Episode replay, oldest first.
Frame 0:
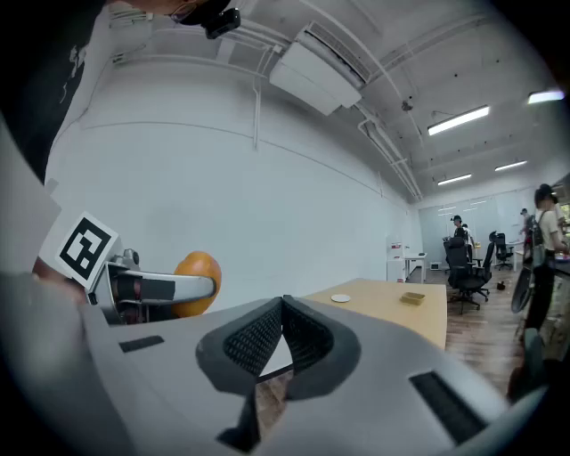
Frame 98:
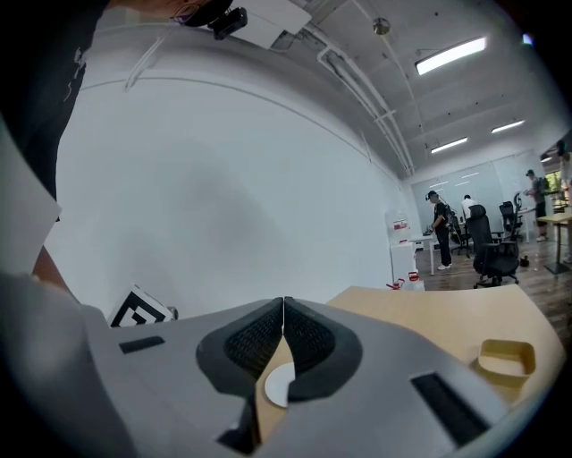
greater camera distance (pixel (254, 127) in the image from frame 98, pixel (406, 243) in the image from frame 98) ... Pixel (406, 243) in the image from frame 98
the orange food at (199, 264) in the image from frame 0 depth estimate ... 0.152 m
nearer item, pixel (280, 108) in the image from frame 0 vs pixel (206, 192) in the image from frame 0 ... Pixel (206, 192) in the image from frame 0
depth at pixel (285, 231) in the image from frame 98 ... 0.613 m
